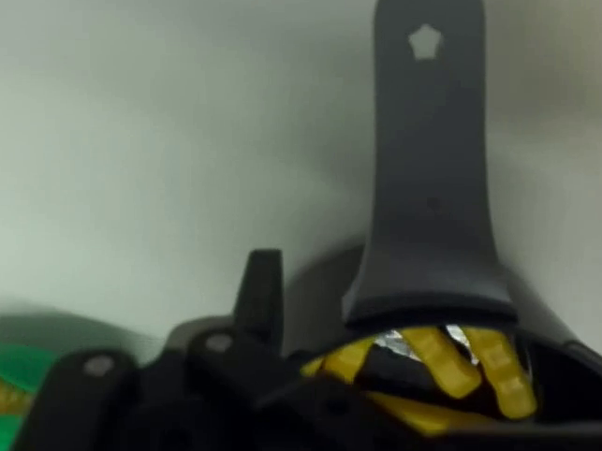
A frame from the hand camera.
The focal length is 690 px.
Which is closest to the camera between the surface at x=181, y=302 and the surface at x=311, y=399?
the surface at x=311, y=399
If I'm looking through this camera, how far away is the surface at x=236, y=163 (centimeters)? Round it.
23 centimetres
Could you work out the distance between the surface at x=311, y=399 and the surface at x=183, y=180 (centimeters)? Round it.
14 centimetres
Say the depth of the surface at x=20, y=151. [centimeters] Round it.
23 centimetres
